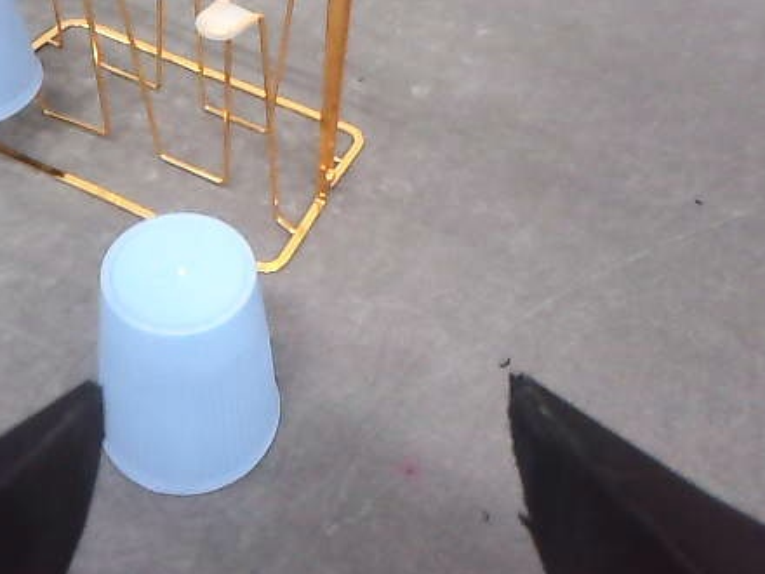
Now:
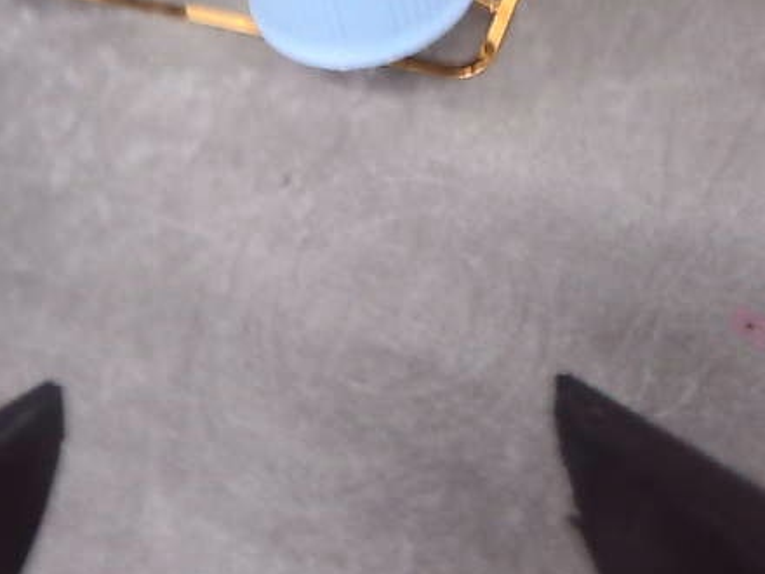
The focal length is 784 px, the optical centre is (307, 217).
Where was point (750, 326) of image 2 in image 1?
[409, 471]
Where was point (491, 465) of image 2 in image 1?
[229, 544]
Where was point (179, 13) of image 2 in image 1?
[61, 175]
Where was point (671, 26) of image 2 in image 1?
[399, 270]
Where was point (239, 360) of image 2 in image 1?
hidden
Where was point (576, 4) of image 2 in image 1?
[344, 241]
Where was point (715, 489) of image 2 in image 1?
on the gripper
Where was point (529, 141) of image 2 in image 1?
[298, 326]
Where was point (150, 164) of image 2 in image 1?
[14, 286]
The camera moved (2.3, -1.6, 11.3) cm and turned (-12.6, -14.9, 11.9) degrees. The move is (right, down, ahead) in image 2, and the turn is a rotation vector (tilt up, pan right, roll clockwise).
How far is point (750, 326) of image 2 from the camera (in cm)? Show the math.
Same point in image 1: (409, 471)
Lens distortion: small
With the camera's turn undone = (409, 471) rotated by (12.6, 14.9, -11.9) degrees = (654, 254)
Disparity in x = 654 - 750 = -96 px
Pixels from centre = 654 - 307 = 347 px
Depth = (focal length * move right - pixels from centre * move ahead) / disparity = (784 * 2.3 - 347 * 11.3) / (-96) = (1803.2 - 3921.1) / (-96) = -2117.9 / (-96) = 22.1 cm
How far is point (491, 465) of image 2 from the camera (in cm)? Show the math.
Same point in image 1: (229, 544)
Lens distortion: small
With the camera's turn undone = (229, 544) rotated by (12.6, 14.9, -11.9) degrees = (481, 348)
Disparity in y = 348 - 465 = -117 px
Pixels from centre = 348 - 217 = 131 px
Depth = (focal length * move down - pixels from centre * move ahead) / disparity = (784 * (-1.6) - 131 * 11.3) / (-117) = (-1254.4 - 1480.3) / (-117) = -2734.7 / (-117) = 23.4 cm
